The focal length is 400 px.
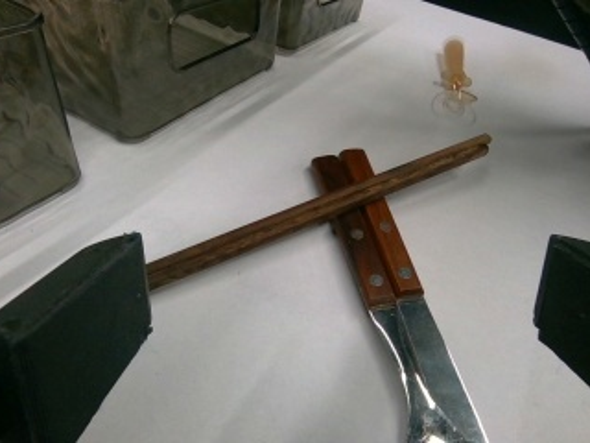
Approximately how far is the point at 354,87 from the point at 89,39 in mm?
191

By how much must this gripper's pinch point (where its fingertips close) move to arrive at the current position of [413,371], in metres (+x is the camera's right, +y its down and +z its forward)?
(0.032, 0.049, 0.035)

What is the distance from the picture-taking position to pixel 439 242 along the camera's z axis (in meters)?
0.208

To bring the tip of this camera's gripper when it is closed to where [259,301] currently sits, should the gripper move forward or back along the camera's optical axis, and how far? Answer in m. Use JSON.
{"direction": "forward", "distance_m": 0.054}

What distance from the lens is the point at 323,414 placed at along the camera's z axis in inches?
5.48

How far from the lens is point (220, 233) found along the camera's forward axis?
190 mm

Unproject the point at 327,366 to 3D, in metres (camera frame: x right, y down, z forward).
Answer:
(0.012, 0.055, 0.152)

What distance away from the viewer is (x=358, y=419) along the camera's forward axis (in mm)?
140

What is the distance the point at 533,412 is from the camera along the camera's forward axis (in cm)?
15.0

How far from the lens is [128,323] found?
7.7cm

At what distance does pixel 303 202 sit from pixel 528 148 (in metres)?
0.189

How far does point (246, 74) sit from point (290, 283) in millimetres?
177

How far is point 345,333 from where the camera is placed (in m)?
0.163

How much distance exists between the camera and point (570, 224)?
235mm

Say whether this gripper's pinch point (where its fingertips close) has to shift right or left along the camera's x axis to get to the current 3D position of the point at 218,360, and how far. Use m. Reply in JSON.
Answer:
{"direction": "left", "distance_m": 0.041}

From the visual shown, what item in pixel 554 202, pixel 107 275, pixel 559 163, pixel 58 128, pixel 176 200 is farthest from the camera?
pixel 559 163

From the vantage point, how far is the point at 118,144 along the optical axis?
0.735 ft

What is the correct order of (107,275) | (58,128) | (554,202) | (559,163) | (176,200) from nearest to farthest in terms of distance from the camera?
(107,275), (58,128), (176,200), (554,202), (559,163)

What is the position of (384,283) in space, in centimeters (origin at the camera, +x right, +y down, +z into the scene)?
(3.8, 2.6, 16.9)

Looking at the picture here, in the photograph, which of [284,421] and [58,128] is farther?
[58,128]

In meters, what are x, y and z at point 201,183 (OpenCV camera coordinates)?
(-0.049, -0.020, 0.212)

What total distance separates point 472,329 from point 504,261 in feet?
0.170

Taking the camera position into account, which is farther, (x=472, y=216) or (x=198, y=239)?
(x=472, y=216)

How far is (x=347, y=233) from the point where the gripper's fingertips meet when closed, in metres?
0.076

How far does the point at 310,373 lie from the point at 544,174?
0.224 meters

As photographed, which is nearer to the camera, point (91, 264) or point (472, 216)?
point (91, 264)
